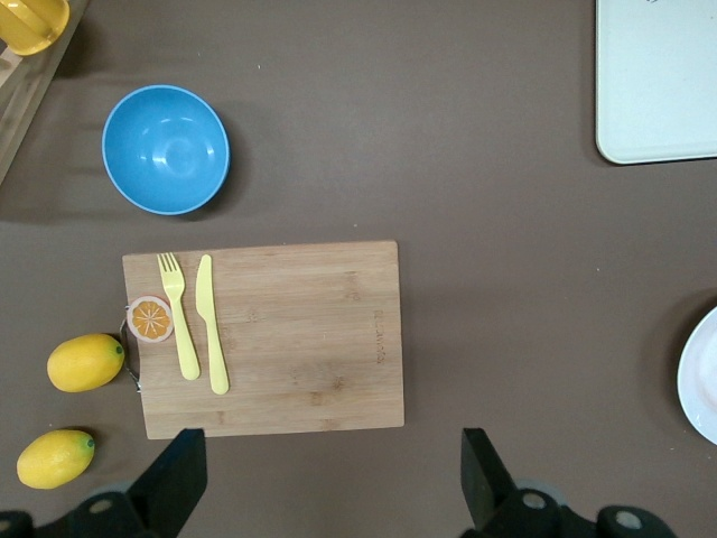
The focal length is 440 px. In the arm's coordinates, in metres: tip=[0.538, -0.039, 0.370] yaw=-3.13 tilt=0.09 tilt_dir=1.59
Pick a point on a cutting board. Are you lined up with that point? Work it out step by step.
Cutting board: pixel (309, 313)
Going straight down, the gripper lands at: (353, 271)
Gap right in the picture ≈ -0.055 m
Gap up in the picture ≈ -0.050 m
Picture right, in the arm's axes = (cos(yaw), sin(yaw)) = (cos(-3.13), sin(-3.13)) = (-1.000, -0.012)
Picture up, in the arm's axes = (-sin(yaw), cos(yaw)) = (0.012, -1.000)
Move = gap right × picture right + gap up × picture up = -0.055 × (-1.000, -0.012) + (-0.050) × (0.012, -1.000) = (0.054, 0.051) m
Goal = tip + move = (0.538, -0.039) + (0.054, 0.051) = (0.592, 0.012) m
Length of the move = √(0.054² + 0.051²) = 0.074 m
Lined up (within 0.02 m)? 0.074 ≥ 0.02, so no
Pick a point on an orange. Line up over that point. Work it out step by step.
Orange: pixel (150, 324)
Going straight down, the gripper lands at: (353, 271)
Gap right in the picture ≈ -0.248 m
Gap up in the picture ≈ -0.060 m
Picture right, in the arm's axes = (cos(yaw), sin(yaw)) = (cos(-3.13), sin(-3.13)) = (-1.000, -0.012)
Picture up, in the arm's axes = (-sin(yaw), cos(yaw)) = (0.012, -1.000)
Move = gap right × picture right + gap up × picture up = -0.248 × (-1.000, -0.012) + (-0.060) × (0.012, -1.000) = (0.247, 0.063) m
Goal = tip + move = (0.538, -0.039) + (0.247, 0.063) = (0.785, 0.024) m
Length of the move = √(0.247² + 0.063²) = 0.255 m
Lined up to begin with (within 0.02 m)? 0.255 ≥ 0.02, so no
